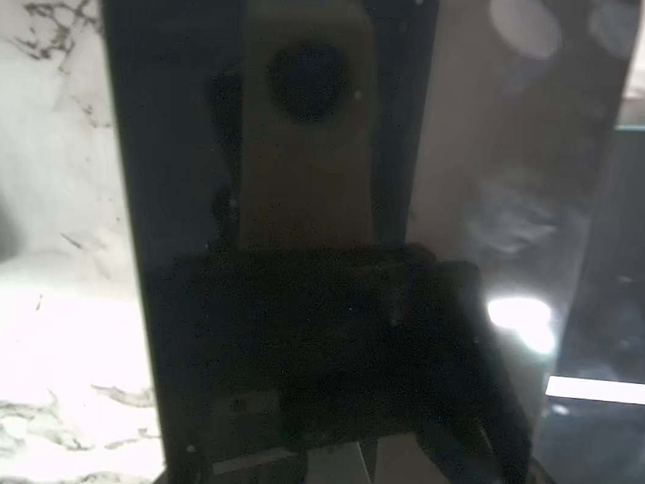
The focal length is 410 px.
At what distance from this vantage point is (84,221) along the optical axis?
121mm

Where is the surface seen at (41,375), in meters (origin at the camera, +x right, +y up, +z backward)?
(-0.094, -0.042, -0.142)

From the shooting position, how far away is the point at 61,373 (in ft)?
0.460

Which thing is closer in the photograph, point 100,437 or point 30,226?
point 30,226

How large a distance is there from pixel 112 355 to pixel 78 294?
2.1cm

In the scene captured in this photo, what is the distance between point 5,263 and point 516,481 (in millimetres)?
147

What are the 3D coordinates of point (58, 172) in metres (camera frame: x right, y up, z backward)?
(-0.073, 0.018, -0.117)

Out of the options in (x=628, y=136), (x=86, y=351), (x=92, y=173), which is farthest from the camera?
(x=86, y=351)

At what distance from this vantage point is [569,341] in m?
0.111

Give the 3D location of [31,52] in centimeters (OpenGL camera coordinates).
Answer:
(-7.3, 4.5, -10.7)

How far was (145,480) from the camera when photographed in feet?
0.500

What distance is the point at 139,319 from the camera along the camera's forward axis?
0.424ft

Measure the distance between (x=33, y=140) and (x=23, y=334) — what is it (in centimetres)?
6.1

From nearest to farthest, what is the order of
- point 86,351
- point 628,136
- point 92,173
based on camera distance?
1. point 628,136
2. point 92,173
3. point 86,351

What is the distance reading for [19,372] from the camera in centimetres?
14.2

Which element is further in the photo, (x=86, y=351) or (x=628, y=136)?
(x=86, y=351)

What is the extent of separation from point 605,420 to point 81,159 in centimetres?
16.7

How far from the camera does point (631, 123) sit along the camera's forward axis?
9.4 cm

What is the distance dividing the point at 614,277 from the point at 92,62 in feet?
0.474

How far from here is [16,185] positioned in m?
0.120

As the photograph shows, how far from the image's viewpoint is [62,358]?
0.453ft

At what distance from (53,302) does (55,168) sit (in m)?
0.041
